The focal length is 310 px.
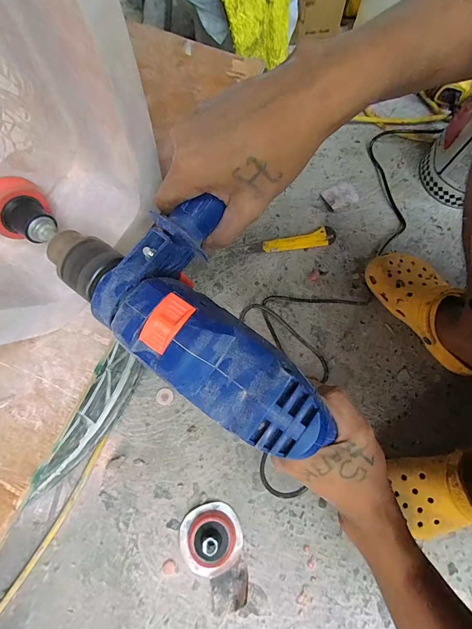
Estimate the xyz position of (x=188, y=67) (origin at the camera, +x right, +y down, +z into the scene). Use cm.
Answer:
(-5.4, -28.7, 36.5)

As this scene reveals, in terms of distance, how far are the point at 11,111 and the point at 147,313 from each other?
17.1cm

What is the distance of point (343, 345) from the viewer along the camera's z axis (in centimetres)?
55.9

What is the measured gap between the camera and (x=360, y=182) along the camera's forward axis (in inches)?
25.24

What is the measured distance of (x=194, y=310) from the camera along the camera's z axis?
0.20m

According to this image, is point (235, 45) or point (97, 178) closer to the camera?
point (97, 178)

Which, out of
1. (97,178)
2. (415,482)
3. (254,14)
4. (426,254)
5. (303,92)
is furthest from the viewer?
(426,254)

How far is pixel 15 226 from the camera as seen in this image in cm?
25.4

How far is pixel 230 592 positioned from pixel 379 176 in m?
0.78

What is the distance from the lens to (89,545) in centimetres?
47.9

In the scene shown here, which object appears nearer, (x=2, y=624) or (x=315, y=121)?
(x=315, y=121)

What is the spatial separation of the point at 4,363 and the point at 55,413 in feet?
0.21

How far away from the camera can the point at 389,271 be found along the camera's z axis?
0.54 meters

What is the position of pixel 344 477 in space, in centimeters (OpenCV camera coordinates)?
(8.2, 12.2, 23.1)

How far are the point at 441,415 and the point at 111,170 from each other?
59.5 centimetres

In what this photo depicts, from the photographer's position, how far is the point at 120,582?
0.47 meters

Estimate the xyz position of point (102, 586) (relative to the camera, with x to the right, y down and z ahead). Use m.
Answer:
(-0.190, 0.394, 0.464)

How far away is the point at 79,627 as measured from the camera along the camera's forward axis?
453mm

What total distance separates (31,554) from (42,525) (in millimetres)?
39

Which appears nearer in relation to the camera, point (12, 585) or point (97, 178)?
point (97, 178)

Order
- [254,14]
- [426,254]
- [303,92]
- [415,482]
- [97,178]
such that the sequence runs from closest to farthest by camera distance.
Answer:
1. [303,92]
2. [97,178]
3. [415,482]
4. [254,14]
5. [426,254]

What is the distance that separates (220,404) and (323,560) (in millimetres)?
443

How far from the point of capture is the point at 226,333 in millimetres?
194
